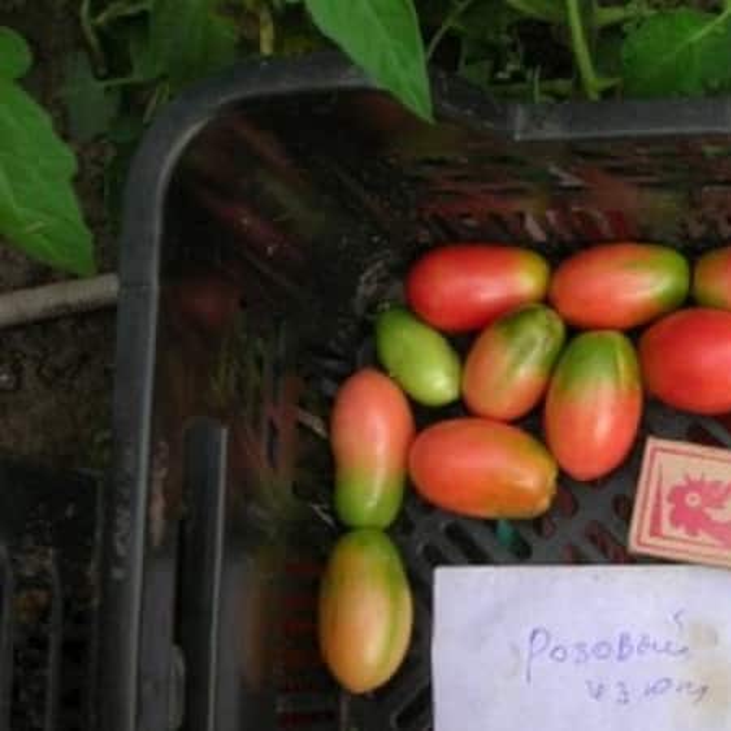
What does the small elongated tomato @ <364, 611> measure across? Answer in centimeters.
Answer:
Roughly 2.8 cm
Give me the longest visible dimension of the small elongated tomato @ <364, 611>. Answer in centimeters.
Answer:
Roughly 4.9 cm
